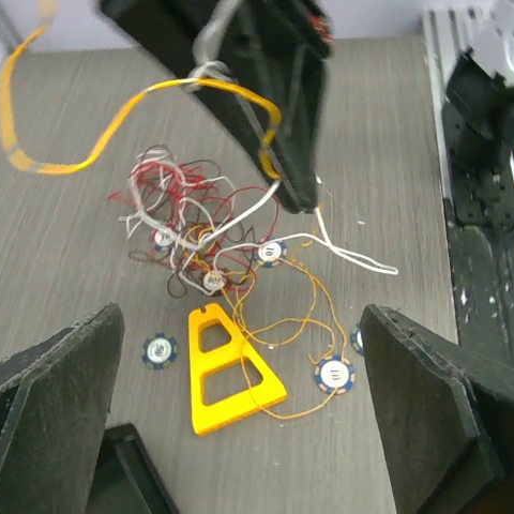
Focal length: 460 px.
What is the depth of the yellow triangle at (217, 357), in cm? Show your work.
True span ≈ 12.6 cm
Opposite edges: (196, 309), (243, 417)
Span in the image = √((243 − 196)² + (417 − 309)²) = 118 px
Depth = focal length × true span / span in the image = 460 × 12.6 / 118 = 49.1 cm
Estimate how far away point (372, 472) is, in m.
0.420
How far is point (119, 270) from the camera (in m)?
0.566
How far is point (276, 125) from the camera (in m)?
0.211
